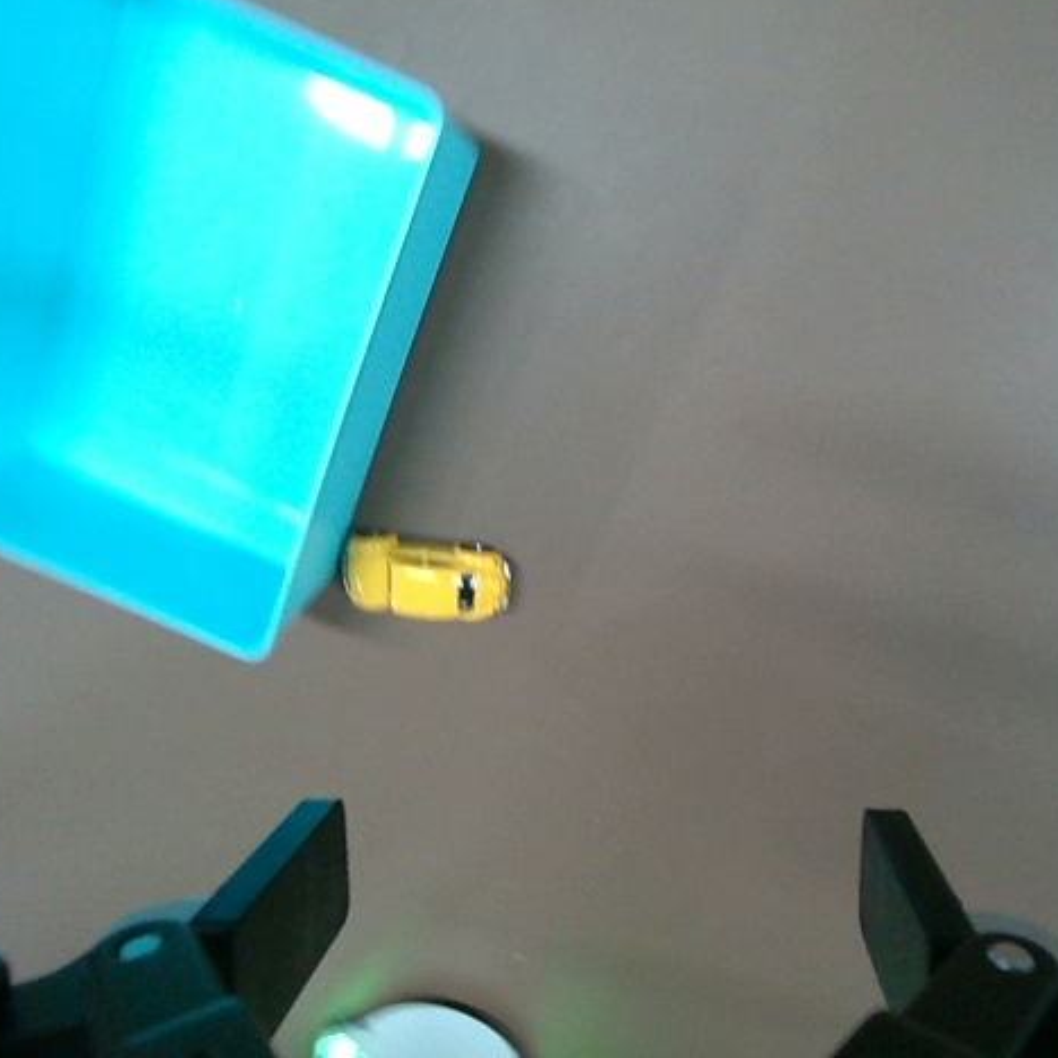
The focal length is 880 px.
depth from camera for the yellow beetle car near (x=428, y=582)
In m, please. ~0.553 metres.
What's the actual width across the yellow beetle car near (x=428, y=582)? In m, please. ~0.052 metres.
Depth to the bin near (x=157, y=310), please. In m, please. ~0.552 metres.
